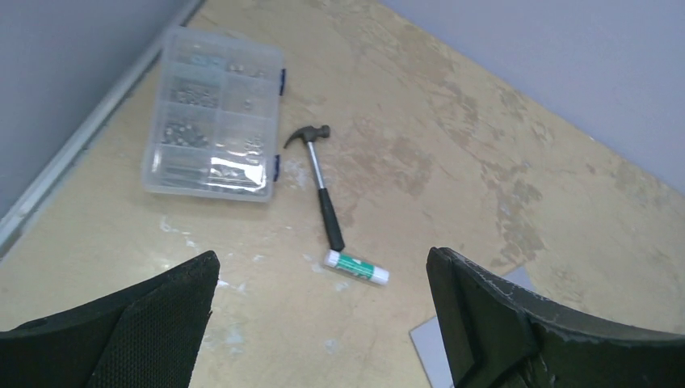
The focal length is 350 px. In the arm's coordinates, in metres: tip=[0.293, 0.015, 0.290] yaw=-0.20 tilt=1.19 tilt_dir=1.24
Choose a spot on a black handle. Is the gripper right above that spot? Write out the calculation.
Black handle: at (336, 242)
Going straight down, the gripper lands at: (263, 290)
Error right in the picture ≈ 0.083 m
Error up in the picture ≈ 0.060 m
Picture right, in the arm's axes = (cos(yaw), sin(yaw)) = (cos(-0.20), sin(-0.20)) = (0.980, -0.199)
Picture up, in the arm's axes = (-sin(yaw), cos(yaw)) = (0.199, 0.980)
Move = error right × picture right + error up × picture up = 0.083 × (0.980, -0.199) + 0.060 × (0.199, 0.980) = (0.093, 0.042) m
Goal = tip + move = (0.293, 0.015) + (0.093, 0.042) = (0.386, 0.057) m
Distance to move = √(0.093² + 0.042²) = 0.102 m
Lined up (within 0.02 m)? 0.102 ≥ 0.02, so no
